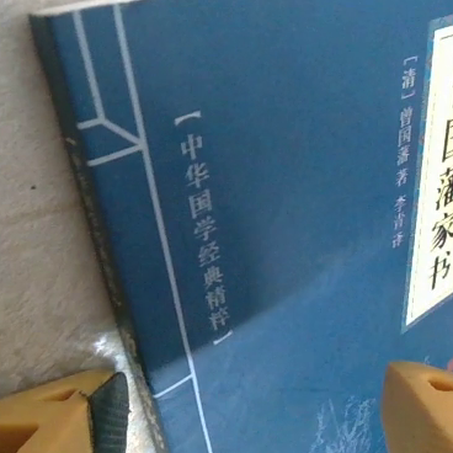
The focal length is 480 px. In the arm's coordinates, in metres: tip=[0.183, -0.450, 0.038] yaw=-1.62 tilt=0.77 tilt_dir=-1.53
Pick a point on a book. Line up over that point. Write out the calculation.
Book: pixel (287, 137)
Where the gripper would land: (215, 365)
Offset right in the picture ≈ 0.017 m
Offset up in the picture ≈ 0.046 m
Picture right, in the arm's axes = (cos(yaw), sin(yaw)) = (cos(-1.62), sin(-1.62)) = (-0.049, -0.999)
Picture up, in the arm's axes = (-sin(yaw), cos(yaw)) = (0.999, -0.049)
Move = offset right · picture right + offset up · picture up = 0.017 · (-0.049, -0.999) + 0.046 · (0.999, -0.049) = (0.045, -0.019) m
New position = tip + move = (0.183, -0.450) + (0.045, -0.019) = (0.228, -0.469) m
Length of the move = √(0.045² + (-0.019)²) = 0.049 m
Lined up before moving (within 0.02 m)? 0.049 ≥ 0.02, so no
